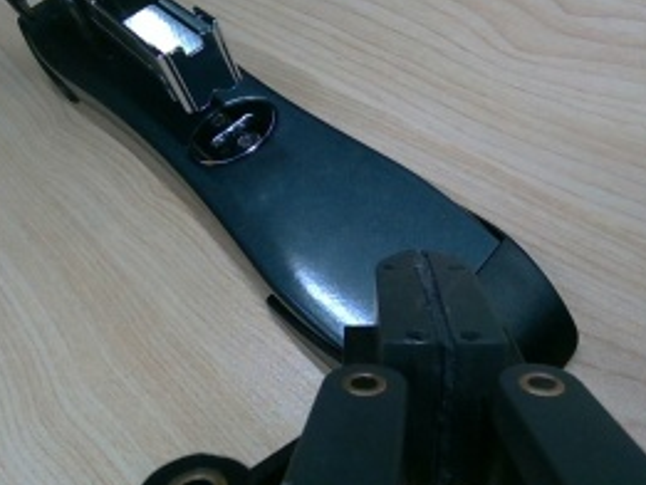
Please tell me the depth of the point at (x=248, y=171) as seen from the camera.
I'd estimate 15.2 centimeters.
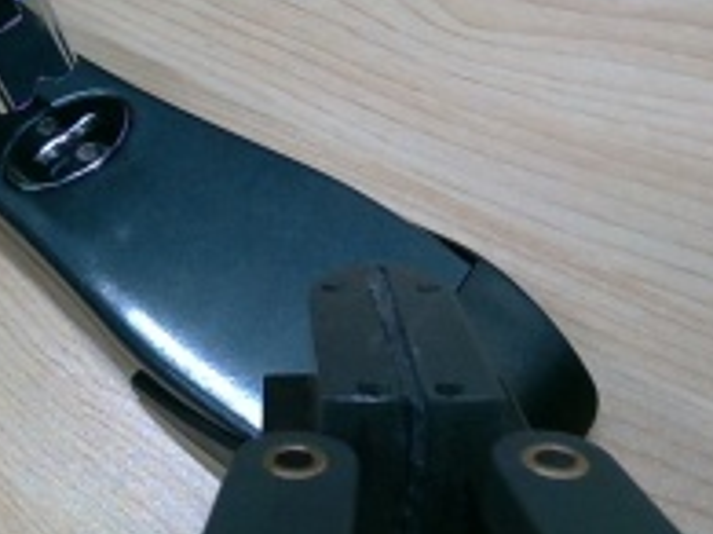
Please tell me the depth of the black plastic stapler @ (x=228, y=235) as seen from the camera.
I'd estimate 12.9 centimeters.
